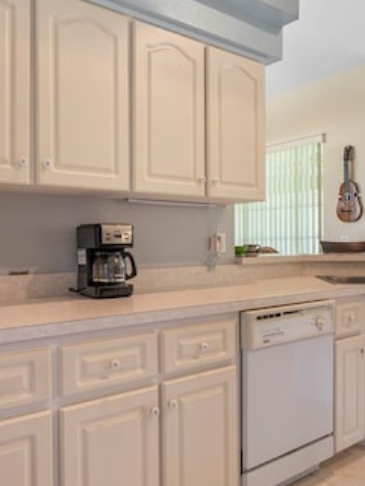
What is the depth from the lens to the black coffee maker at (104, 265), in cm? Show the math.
Edge pixels: (104, 222), (104, 298)
Real size across the view ≈ 32.1 cm
Apparent size = 298 − 222 = 76 px
Focal length ≈ 440 px
Distance = focal length × real size / apparent size = 440 × 32.1 / 76 = 185.8 cm
